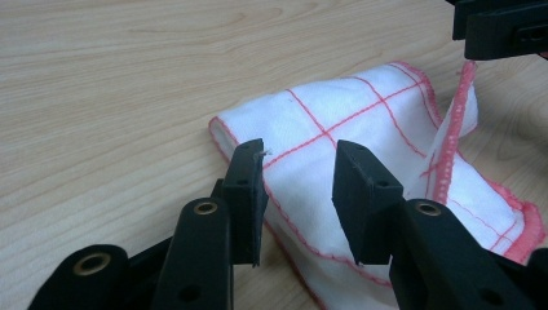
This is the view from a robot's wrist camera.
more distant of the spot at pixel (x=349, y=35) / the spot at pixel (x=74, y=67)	the spot at pixel (x=349, y=35)
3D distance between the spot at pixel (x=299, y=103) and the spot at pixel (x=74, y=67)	13.8 centimetres
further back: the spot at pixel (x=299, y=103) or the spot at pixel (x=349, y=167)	the spot at pixel (x=299, y=103)
